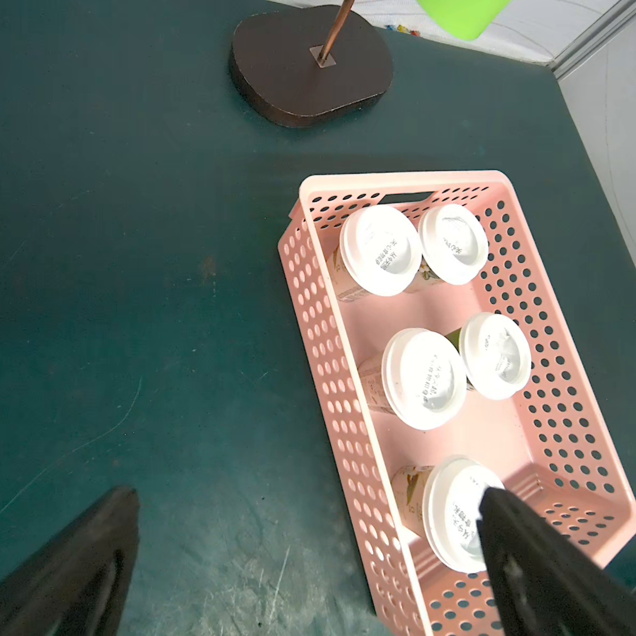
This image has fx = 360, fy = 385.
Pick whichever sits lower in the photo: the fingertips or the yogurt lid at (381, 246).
the fingertips
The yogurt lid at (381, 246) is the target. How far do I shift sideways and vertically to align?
right 5.7 cm, up 0.0 cm
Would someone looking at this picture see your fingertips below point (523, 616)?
no
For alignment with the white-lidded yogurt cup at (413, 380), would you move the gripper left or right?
right
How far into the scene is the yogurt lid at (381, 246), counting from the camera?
28.6 cm
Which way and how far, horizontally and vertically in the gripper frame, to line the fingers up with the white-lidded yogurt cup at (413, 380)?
right 7.8 cm, down 8.0 cm
